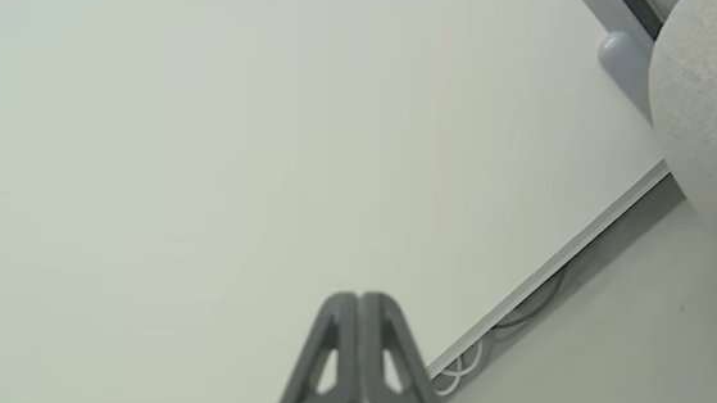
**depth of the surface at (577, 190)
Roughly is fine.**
Around 74 centimetres.

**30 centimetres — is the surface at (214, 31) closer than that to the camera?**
Nope

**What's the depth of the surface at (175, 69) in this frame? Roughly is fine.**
It's roughly 64 centimetres from the lens.

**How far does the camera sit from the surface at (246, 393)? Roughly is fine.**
Somewhere near 79 centimetres.

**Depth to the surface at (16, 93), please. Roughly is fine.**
Depth: 63 centimetres.

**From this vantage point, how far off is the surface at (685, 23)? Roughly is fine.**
That's 40 centimetres.

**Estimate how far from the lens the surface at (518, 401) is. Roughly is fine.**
I'd say 76 centimetres.

